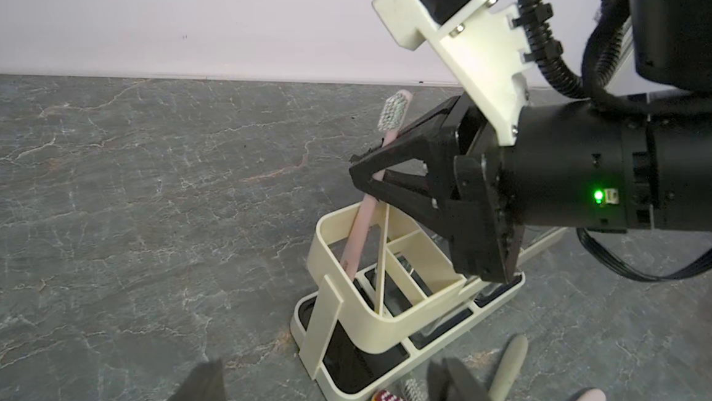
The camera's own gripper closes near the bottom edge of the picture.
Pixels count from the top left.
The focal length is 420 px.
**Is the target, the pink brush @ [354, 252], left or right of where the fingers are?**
Right

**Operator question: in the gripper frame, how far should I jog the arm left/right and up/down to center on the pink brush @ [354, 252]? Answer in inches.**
Right by 0.9 inches, down by 3.6 inches

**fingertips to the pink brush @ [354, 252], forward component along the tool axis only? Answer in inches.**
6.0 inches

